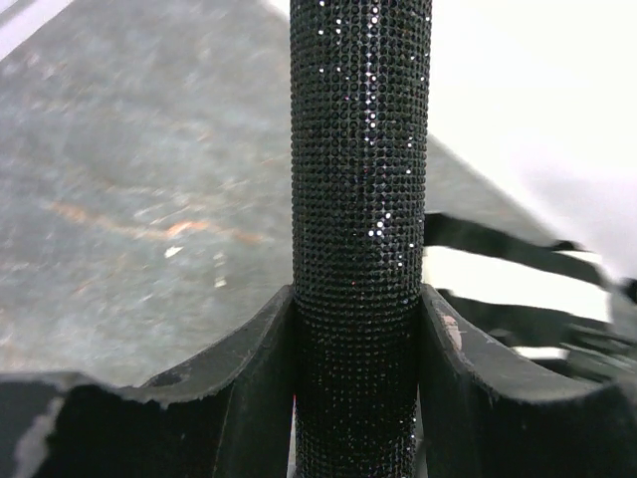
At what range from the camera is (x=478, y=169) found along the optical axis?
614 mm

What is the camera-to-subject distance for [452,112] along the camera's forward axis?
0.578m

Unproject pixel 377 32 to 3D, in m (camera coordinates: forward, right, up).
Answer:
(0.104, 0.015, 0.050)

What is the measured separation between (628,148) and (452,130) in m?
0.230

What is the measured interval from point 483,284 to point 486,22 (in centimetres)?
30.2

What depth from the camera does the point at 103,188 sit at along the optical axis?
36.9 cm

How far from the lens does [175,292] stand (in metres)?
0.371

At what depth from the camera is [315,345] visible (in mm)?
93

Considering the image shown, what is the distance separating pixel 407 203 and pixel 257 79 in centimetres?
40.6

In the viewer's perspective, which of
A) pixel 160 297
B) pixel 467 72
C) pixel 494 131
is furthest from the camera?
pixel 494 131

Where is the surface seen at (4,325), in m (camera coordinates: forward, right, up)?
(0.314, -0.212, -0.059)

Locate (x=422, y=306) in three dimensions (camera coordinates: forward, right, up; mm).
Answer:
(121, 30, -19)

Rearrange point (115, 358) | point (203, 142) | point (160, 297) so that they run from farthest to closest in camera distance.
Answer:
point (203, 142) → point (160, 297) → point (115, 358)

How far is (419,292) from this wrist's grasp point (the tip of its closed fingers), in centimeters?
3.0

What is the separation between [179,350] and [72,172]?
0.165 meters

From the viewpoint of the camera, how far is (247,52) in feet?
1.568

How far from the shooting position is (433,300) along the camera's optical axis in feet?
0.408

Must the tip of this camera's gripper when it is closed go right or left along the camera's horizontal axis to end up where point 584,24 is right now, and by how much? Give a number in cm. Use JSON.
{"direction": "right", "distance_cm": 26.8}

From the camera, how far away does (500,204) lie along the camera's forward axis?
613 millimetres

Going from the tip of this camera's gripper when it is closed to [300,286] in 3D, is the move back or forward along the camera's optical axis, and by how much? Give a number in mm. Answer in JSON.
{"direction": "back", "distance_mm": 27}

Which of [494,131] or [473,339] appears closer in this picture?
[473,339]

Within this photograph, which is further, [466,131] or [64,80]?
[466,131]

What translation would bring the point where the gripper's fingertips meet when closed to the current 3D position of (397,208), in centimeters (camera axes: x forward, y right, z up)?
(-3.7, 0.7, 2.7)

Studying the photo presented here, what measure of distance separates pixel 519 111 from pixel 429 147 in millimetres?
124

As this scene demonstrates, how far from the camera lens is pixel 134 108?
402 millimetres

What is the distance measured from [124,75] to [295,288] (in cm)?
36.5

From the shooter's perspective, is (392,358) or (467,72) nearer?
(392,358)
